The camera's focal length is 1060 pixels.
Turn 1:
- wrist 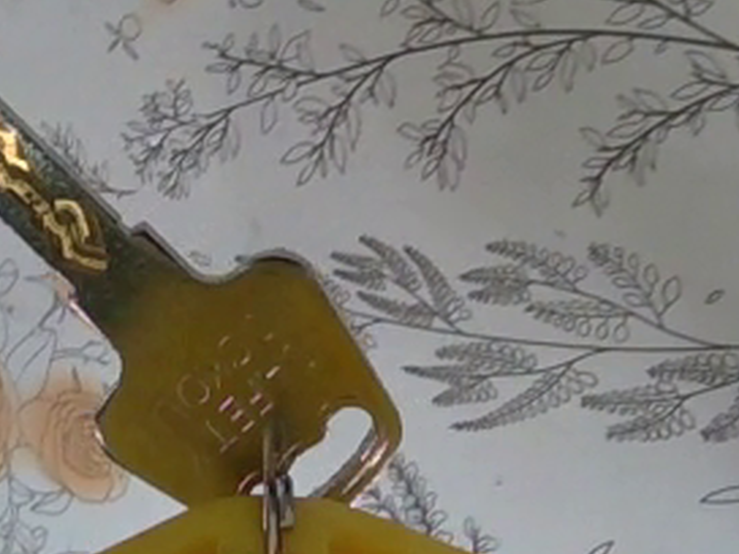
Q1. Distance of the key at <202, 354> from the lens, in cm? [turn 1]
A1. 10.3 cm

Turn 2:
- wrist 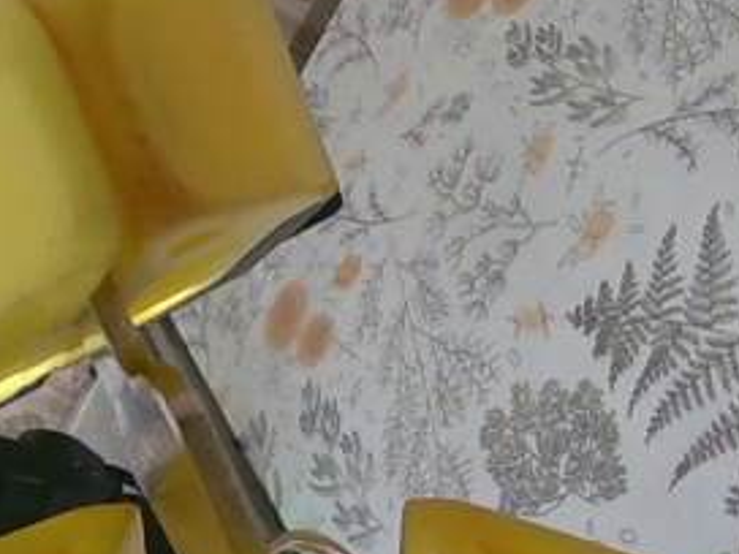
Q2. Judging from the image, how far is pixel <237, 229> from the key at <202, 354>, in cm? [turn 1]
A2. 11.9 cm

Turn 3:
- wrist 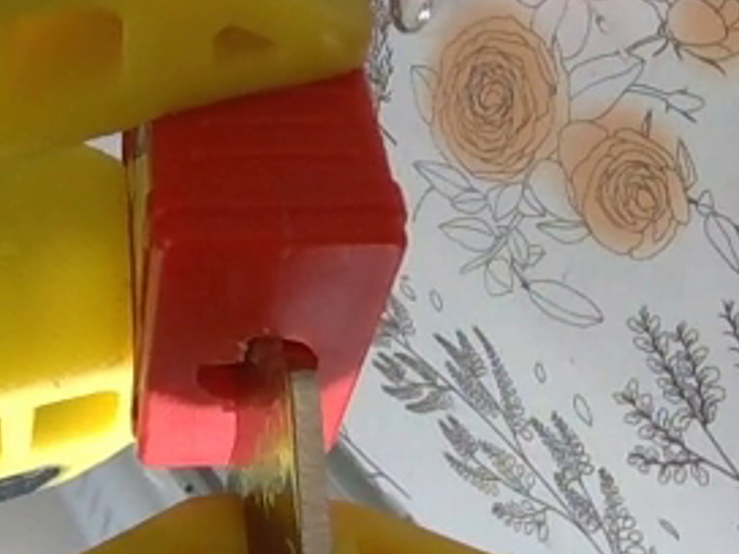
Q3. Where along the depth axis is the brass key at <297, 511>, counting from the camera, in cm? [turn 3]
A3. 7.8 cm

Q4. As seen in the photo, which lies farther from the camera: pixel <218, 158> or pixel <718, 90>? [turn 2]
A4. Pixel <718, 90>

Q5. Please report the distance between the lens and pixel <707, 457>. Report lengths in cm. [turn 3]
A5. 22.4 cm

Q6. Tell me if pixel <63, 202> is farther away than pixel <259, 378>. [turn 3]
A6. Yep

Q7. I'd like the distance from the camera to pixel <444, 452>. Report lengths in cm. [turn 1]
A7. 20.9 cm

